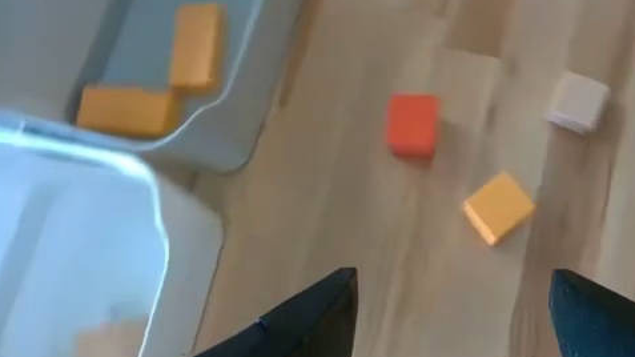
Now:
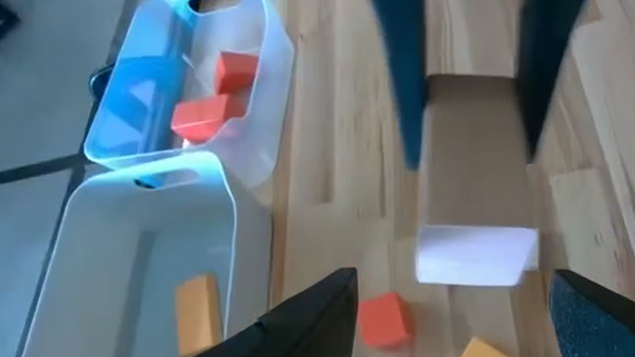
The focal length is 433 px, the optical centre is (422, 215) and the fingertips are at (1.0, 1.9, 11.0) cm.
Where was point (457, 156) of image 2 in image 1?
out of view
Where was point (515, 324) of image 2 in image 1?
[542, 177]
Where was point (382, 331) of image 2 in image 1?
[405, 134]
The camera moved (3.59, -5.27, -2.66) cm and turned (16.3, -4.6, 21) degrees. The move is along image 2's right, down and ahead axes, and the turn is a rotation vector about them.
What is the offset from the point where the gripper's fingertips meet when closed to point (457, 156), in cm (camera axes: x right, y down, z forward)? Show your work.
Match in image 1: out of view, so can't triangulate
Estimated depth ~ 12.2 cm
Right of the camera = (x - centre x) * depth / focal length = (457 - 422) * 12.2 / 433 = 1.0 cm
Down from the camera = (y - centre y) * depth / focal length = (156 - 215) * 12.2 / 433 = -1.7 cm
Offset = (right, down, depth) - fingertips = (1.0, -1.7, 12.2) - (1.0, 1.9, 11.0) = (0.0, -3.6, 1.2) cm
Between the fingers? no
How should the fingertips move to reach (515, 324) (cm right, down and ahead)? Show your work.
Match in image 1: (542, 177)
Lens distortion: small
Without the rotation = (542, 177) rotated by (-16.3, 4.6, -21) degrees = (580, 251)
Disparity in y = 251 - 324 = -73 px
Pixels from centre = 251 - 215 = 36 px
Depth = (focal length * move down - pixels from centre * move ahead) / disparity = (433 * (-5.27) - 36 * (-2.66)) / (-73) = (-2281.91 - (-95.76)) / (-73) = -2186.15 / (-73) = 29.9 cm
Right of the camera = (x - centre x) * depth / focal length = (515 - 422) * 29.9 / 433 = 6.4 cm
Down from the camera = (y - centre y) * depth / focal length = (324 - 215) * 29.9 / 433 = 7.5 cm
Offset = (right, down, depth) - fingertips = (6.4, 7.5, 29.9) - (1.0, 1.9, 11.0) = (5.4, 5.6, 18.9) cm
Between the fingers? no
